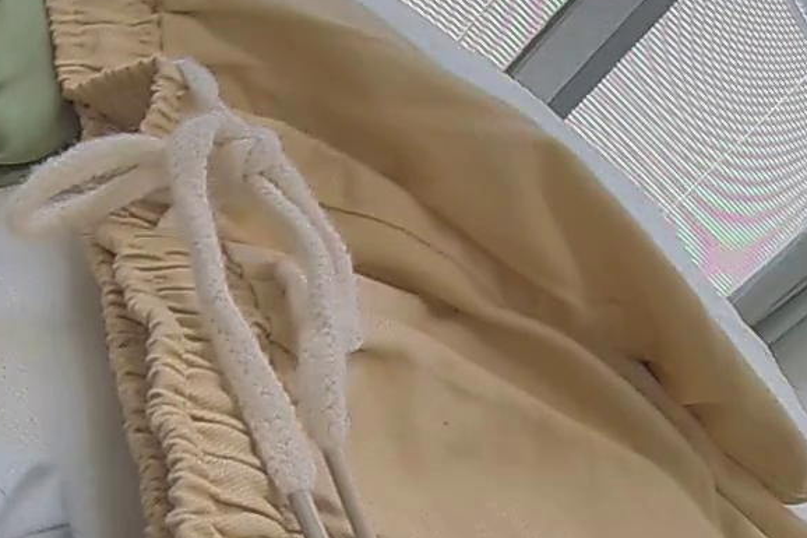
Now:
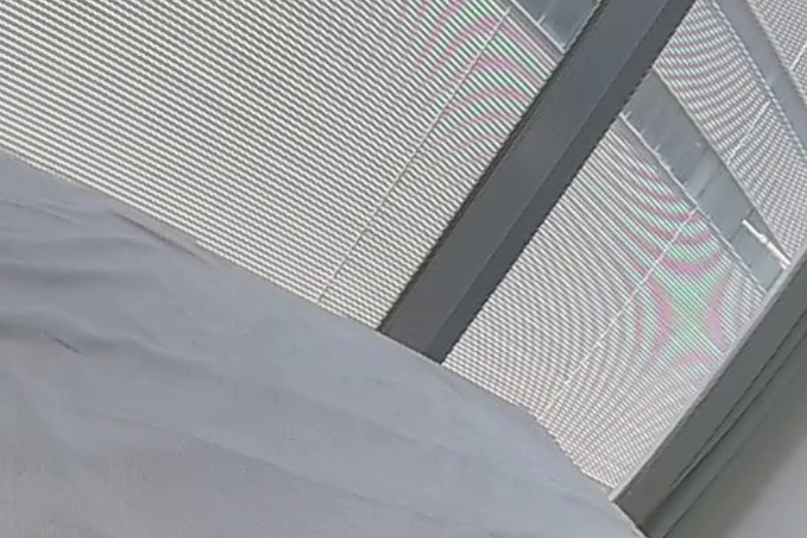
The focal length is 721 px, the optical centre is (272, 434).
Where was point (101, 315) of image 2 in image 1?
out of view
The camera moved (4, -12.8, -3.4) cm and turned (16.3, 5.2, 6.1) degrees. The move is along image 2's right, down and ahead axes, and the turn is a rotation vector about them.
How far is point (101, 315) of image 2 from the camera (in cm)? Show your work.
Same point in image 1: out of view, so can't triangulate
Estimated depth ≈ 64.7 cm
